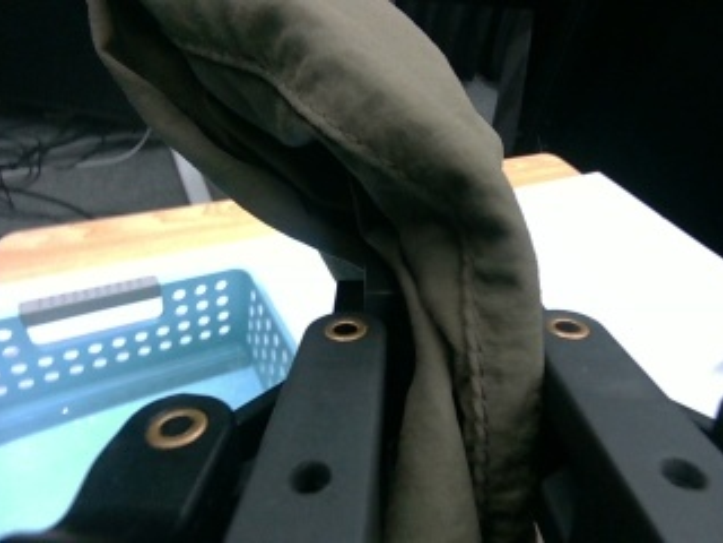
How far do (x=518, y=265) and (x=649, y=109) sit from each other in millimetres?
1429

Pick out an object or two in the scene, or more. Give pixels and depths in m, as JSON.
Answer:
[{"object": "basket", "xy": [91, 340], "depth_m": 0.345}, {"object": "garment", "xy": [455, 306], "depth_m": 0.074}]

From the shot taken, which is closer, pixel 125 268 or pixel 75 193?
pixel 125 268

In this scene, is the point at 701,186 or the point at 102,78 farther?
the point at 102,78

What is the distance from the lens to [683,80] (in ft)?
3.705

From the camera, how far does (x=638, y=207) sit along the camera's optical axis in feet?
2.352

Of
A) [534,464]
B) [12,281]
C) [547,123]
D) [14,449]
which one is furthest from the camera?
[547,123]

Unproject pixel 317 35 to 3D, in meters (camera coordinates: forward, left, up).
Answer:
(0.070, 0.006, 0.034)

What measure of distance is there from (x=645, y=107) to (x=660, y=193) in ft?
0.762

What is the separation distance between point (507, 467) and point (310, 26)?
70mm

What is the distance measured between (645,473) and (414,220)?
0.151 feet

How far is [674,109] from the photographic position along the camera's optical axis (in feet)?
3.808

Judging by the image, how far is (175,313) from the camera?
1.192ft

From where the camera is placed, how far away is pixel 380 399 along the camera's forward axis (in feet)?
0.211

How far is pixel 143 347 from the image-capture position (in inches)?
14.52

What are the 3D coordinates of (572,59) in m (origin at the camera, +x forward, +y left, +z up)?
(1.439, -0.639, 0.639)

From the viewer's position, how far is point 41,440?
13.63 inches

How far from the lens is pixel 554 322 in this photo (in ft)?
0.262
